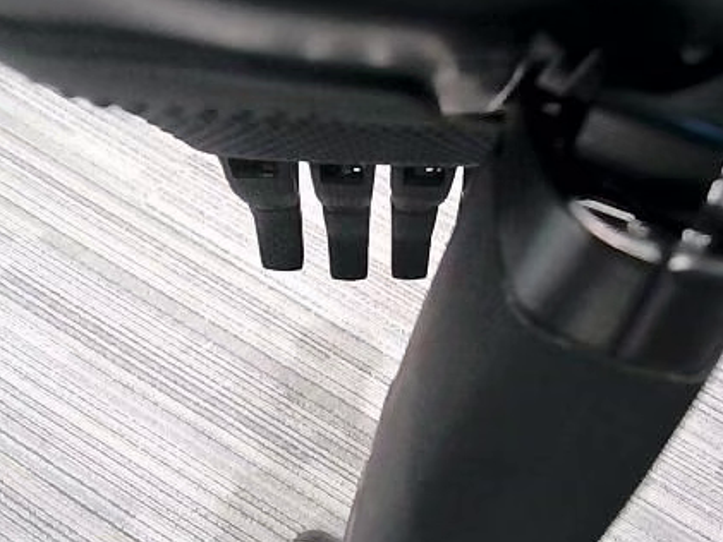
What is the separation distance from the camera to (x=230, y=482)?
53.5 cm

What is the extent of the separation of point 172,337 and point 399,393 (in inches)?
22.06

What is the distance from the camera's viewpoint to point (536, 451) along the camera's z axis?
6.6 cm

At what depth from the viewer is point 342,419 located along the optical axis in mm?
559

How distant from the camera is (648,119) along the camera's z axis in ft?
0.185

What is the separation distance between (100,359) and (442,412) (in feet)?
1.968

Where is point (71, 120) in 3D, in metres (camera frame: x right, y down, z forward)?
(-0.355, -0.181, 0.694)

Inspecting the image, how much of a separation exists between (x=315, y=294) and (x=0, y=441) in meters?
0.364

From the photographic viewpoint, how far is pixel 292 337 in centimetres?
59.4

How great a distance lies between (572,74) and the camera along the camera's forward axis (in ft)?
0.187

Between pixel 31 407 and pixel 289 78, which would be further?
pixel 31 407

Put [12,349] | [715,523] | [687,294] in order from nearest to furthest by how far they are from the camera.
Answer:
[687,294] < [715,523] < [12,349]

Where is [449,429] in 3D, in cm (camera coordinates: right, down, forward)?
(1.2, 2.2, 7.0)

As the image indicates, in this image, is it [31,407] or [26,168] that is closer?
[31,407]

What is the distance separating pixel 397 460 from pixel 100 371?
585 millimetres

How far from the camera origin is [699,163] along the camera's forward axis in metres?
0.057

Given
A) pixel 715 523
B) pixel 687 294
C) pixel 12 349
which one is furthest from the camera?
pixel 12 349

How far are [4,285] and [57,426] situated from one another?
0.582 ft

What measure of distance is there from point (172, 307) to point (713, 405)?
2.043 feet

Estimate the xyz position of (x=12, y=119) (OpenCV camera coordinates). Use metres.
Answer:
(-0.425, -0.182, 0.694)

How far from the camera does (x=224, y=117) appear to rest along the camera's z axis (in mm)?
65

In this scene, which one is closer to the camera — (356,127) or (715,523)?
(356,127)

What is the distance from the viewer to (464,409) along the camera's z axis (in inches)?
2.66
